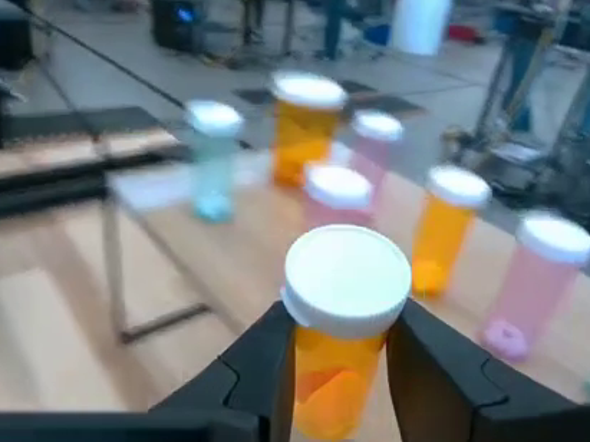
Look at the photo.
In a pixel editor, which arrow, right or left, would you hold to drag a marker placed on the cap at (455, 185) over to the orange medicine bottle at (348, 267)?
Left
Suppose you skip the cap at (455, 185) except when it is farther from the camera than the orange medicine bottle at (348, 267). Do you skip the cap at (455, 185)?
No
From the camera's view, does putting your hand on the left side of the orange medicine bottle at (348, 267) and pushing move the orange medicine bottle at (348, 267) toward the cap at (455, 185)?
Yes
